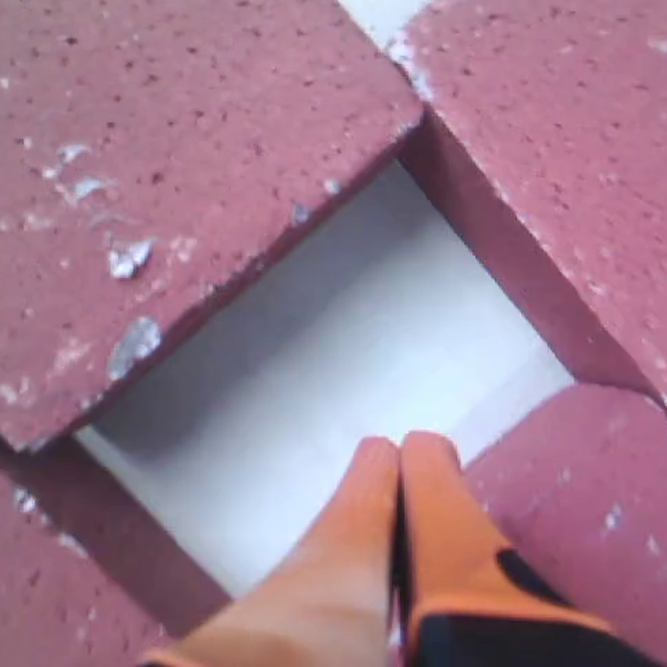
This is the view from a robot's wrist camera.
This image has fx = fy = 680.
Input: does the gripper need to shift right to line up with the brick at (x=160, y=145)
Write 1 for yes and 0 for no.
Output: 0
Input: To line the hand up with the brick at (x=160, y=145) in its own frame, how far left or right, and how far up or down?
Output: Left: 0.05 metres; up: 0.05 metres.
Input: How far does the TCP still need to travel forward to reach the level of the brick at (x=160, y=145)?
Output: 0.05 metres.
